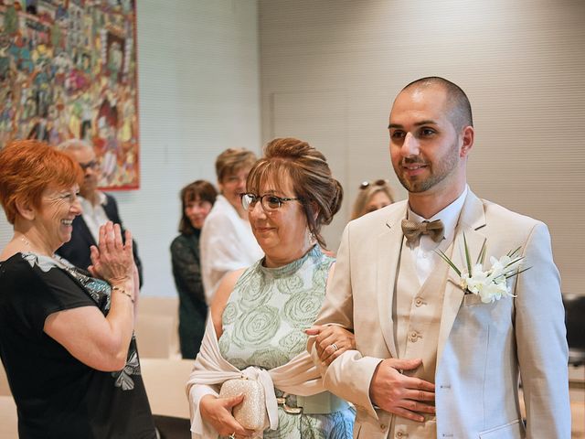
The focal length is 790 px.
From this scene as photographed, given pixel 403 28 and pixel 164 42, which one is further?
pixel 164 42

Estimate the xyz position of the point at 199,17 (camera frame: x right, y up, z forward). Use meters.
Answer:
(-0.74, 1.61, 6.29)

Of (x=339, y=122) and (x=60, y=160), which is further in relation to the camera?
(x=339, y=122)

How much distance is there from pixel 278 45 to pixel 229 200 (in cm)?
118

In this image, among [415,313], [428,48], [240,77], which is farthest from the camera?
[240,77]

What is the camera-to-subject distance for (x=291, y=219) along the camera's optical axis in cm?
255

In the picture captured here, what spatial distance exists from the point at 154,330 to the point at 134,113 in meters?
1.98

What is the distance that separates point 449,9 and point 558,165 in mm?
1087

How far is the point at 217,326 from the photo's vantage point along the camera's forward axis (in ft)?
8.64

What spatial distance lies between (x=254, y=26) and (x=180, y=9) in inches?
45.4

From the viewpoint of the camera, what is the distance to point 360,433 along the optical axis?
6.63 ft

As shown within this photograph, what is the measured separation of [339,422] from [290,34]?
3.21m

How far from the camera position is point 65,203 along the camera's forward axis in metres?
2.58

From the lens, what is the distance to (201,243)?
4.65m

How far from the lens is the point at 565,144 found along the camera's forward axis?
4039 mm

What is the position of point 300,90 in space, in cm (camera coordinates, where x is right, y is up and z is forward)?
(5, 83, 503)

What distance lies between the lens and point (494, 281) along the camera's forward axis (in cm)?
179

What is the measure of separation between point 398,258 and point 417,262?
0.05 metres

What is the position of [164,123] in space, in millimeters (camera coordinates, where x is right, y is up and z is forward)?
(-1004, 752, 6188)

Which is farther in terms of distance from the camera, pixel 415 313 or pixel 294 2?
pixel 294 2

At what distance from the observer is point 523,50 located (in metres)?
4.19

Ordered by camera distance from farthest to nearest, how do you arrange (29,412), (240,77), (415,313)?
(240,77), (29,412), (415,313)

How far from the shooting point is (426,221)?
1.99 m
